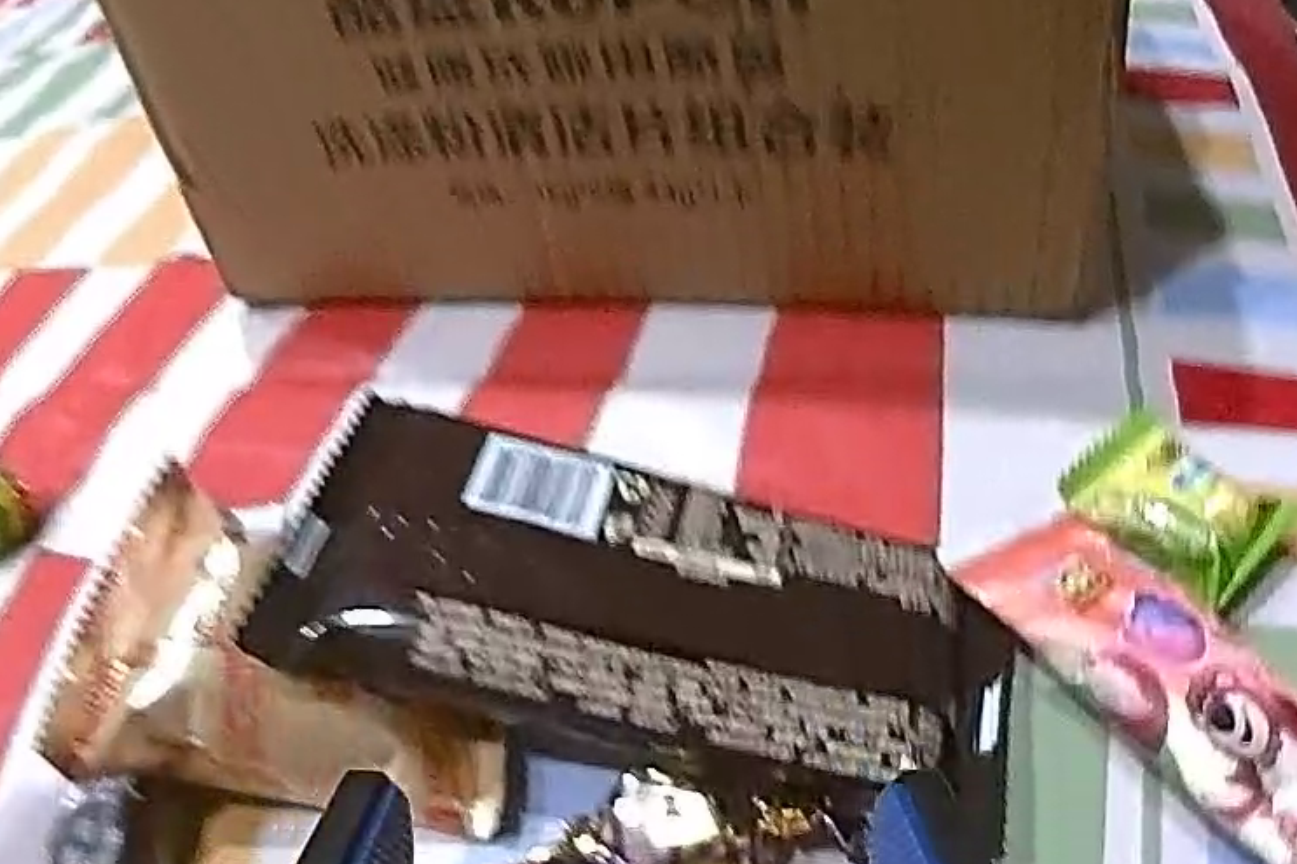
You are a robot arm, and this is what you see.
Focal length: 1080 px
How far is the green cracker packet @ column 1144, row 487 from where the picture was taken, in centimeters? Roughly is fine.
19 cm
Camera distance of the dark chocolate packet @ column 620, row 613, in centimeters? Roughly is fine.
17 cm
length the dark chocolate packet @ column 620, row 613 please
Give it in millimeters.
125 mm
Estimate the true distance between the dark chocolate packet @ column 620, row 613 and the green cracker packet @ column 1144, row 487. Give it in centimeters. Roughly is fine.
10 cm
